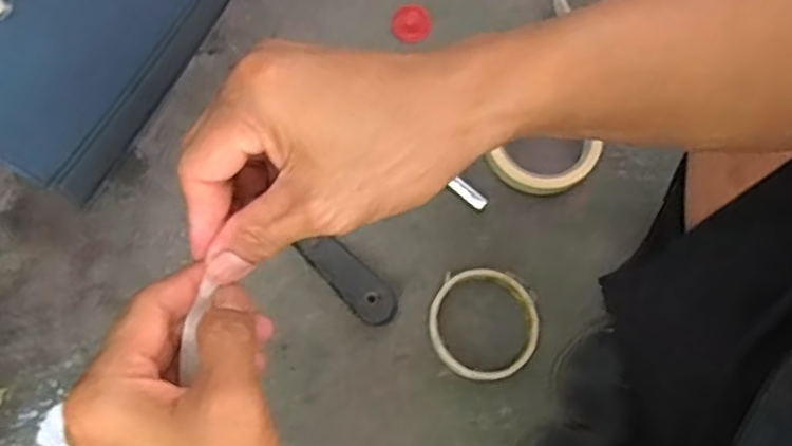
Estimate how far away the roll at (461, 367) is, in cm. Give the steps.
Edge pixels: (427, 324), (540, 324)
Actual span ≈ 8.9 cm
Apparent span = 540 - 427 = 113 px
Focal length ≈ 760 px
Distance = focal length × actual span / apparent span = 760 × 8.9 / 113 = 59.9 cm
